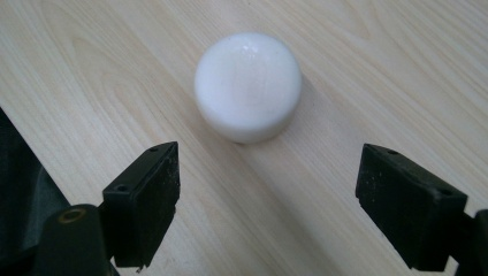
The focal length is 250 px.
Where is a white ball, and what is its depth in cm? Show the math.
Pixel: (248, 77)
Endpoints: (248, 32), (248, 142)
Size in pixels = 142 - 32 = 110 px
Real size: about 6.6 cm
Distance from the camera = focal length * real size / size in pixels = 250 * 6.6 / 110 = 15.0 cm
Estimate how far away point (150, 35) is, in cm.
18.8
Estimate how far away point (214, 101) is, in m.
0.141
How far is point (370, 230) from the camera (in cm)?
16.1
